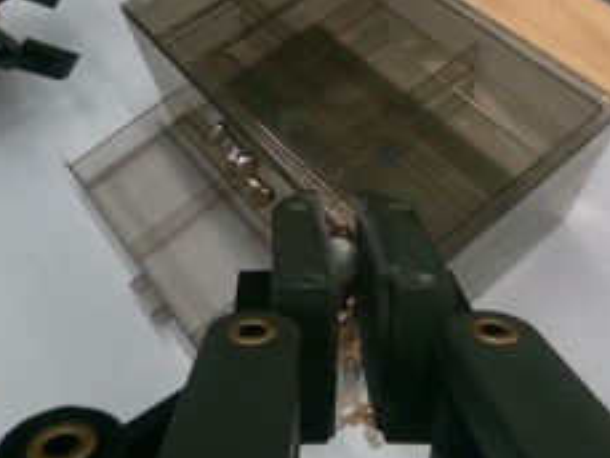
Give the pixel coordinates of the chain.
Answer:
[342, 342]

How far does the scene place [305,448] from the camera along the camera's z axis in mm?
299

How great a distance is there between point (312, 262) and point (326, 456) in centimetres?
23.8

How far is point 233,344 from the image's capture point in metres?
0.071

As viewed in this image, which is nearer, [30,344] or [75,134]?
[30,344]

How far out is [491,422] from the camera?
0.201 feet

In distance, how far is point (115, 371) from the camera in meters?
0.331

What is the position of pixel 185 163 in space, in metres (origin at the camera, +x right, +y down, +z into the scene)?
(-0.081, -0.045, 0.391)

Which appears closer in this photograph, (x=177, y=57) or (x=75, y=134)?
(x=177, y=57)

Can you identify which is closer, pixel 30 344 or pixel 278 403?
pixel 278 403

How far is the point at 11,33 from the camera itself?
48.4 cm

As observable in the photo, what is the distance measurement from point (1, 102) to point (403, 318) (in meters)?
0.459

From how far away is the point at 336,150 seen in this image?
28.1 cm

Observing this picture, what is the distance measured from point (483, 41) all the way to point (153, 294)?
0.226 m

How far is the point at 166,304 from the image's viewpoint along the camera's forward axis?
0.324m

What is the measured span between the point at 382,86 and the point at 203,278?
15.6 centimetres

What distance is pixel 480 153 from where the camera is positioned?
35.1cm

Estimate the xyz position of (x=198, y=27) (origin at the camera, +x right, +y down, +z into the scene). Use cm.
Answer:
(-6.5, -12.3, 34.8)
